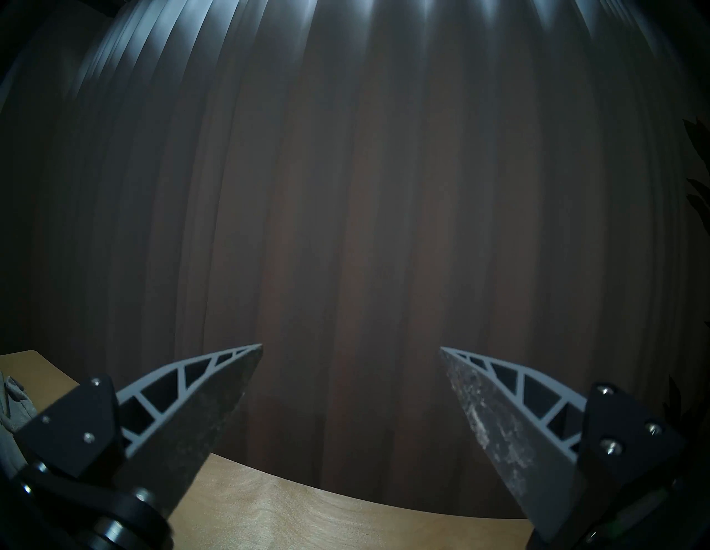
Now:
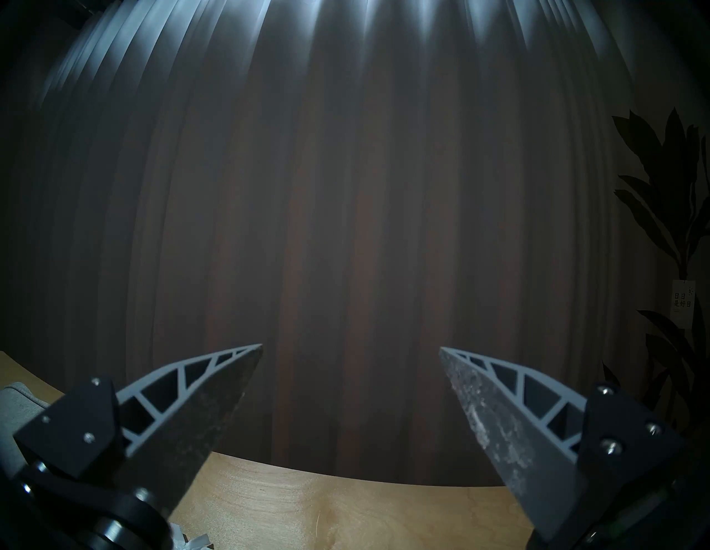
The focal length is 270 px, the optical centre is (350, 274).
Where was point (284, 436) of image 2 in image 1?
[336, 442]
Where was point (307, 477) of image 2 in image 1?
[409, 518]
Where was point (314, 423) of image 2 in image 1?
[370, 430]
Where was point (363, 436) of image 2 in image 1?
[421, 447]
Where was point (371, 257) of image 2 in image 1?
[440, 257]
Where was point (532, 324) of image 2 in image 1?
[608, 335]
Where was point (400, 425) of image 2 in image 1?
[462, 439]
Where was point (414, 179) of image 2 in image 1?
[489, 171]
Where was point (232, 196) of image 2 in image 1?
[289, 188]
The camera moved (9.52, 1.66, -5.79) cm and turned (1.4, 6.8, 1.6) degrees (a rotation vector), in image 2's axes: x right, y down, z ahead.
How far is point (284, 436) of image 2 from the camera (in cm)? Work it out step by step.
Match in image 1: (336, 442)
Lens distortion: too large to triangulate
Estimated depth ≈ 84.7 cm
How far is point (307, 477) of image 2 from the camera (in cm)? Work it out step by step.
Match in image 1: (409, 518)
Lens distortion: too large to triangulate
Estimated depth ≈ 30.9 cm
